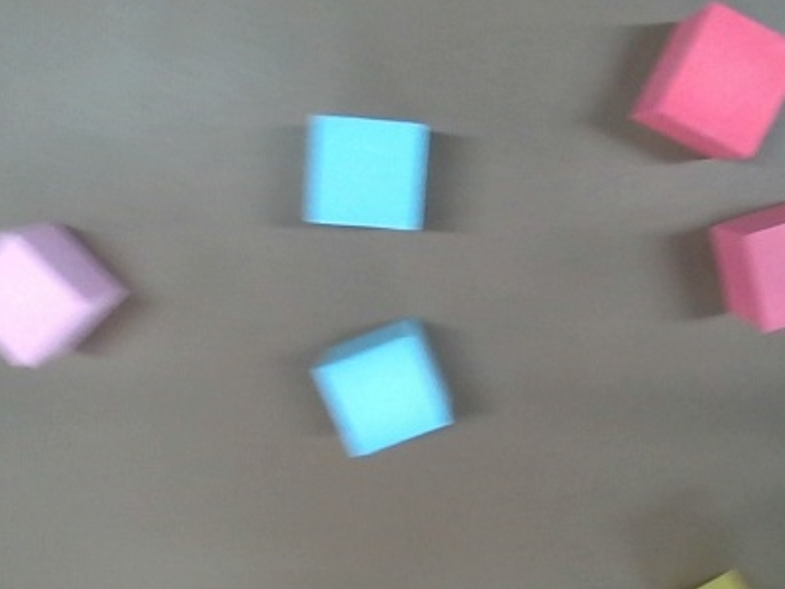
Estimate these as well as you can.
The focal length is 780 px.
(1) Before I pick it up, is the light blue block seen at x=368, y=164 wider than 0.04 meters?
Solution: Yes
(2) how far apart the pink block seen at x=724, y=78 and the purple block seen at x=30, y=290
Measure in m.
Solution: 0.416
